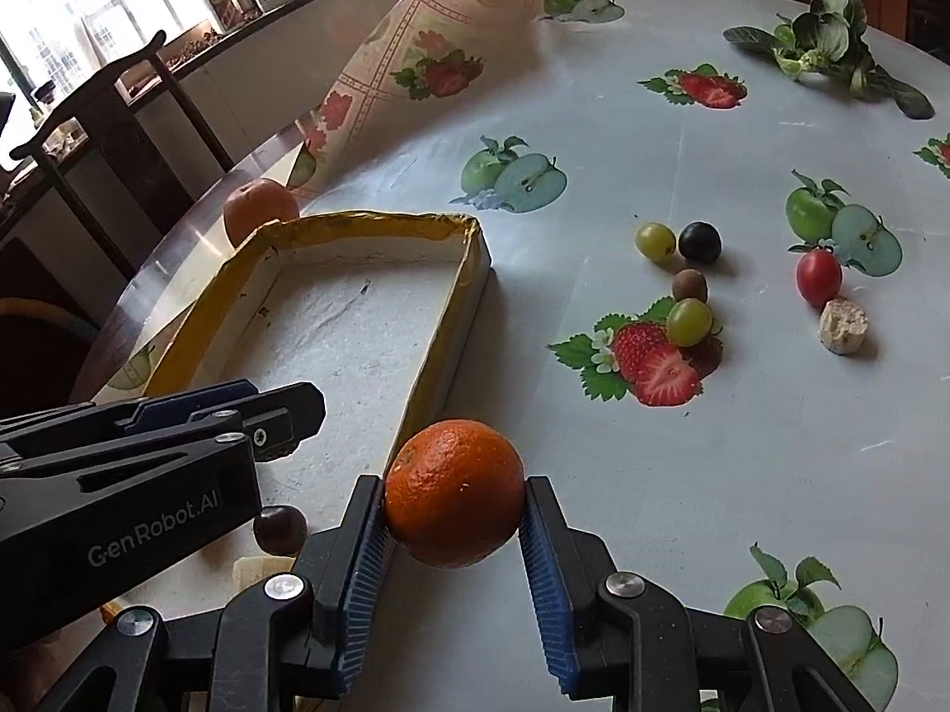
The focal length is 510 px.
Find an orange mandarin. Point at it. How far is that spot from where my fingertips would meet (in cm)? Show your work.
Where the fingertips would meet: pixel (453, 498), depth: about 12.9 cm
Orange mandarin: pixel (453, 494), depth: about 10.5 cm
Forward = object depth - fingertip depth = 10.5 - 12.9 = -2.4 cm
Right of the fingertips: about 0.0 cm
Down from the fingertips: about -0.8 cm
Straight-line distance = sqrt(forward^2 + right^2 + down^2) = sqrt((-2.4)^2 + 0.0^2 + (-0.8)^2) = 2.5 cm
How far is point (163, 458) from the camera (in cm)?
9.0
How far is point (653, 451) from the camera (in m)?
0.228
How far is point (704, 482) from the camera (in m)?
0.209
